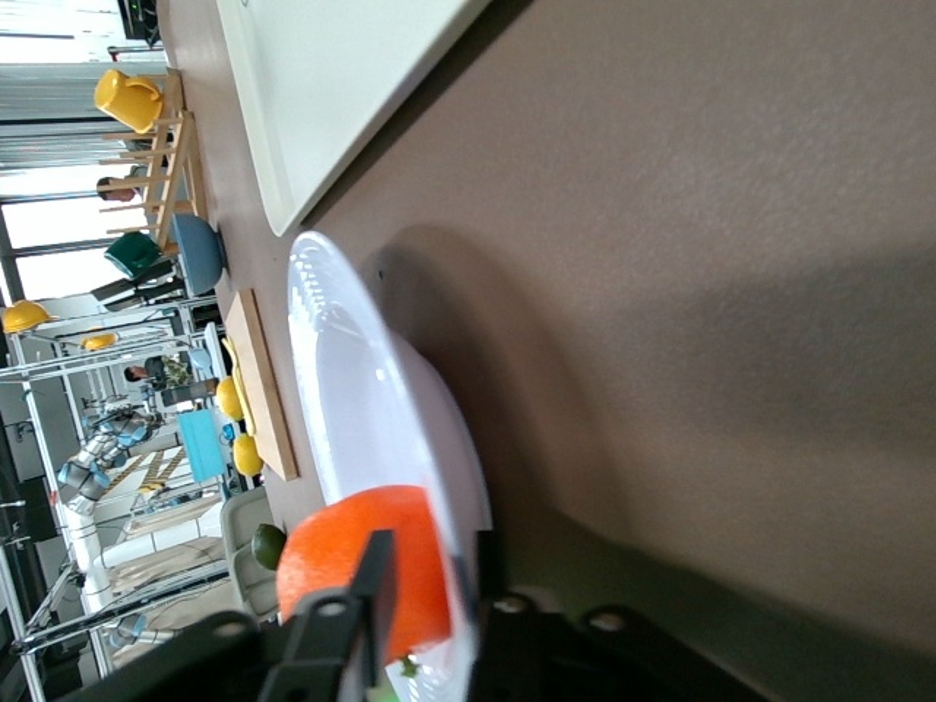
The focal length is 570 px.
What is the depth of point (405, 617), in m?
0.164
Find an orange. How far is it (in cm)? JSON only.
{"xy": [323, 552], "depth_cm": 17.9}
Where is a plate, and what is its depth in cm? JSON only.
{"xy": [385, 424], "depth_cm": 28.2}
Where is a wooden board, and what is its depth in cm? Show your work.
Location: (242, 322)
Endpoints: (235, 297), (281, 477)
Apparent size = sqrt((281 - 235)^2 + (477 - 297)^2) = 186 px
Real size: about 23.8 cm
Distance = focal length * real size / apparent size = 570 * 23.8 / 186 = 72.9 cm
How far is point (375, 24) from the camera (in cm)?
20.5
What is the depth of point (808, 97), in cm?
8.4
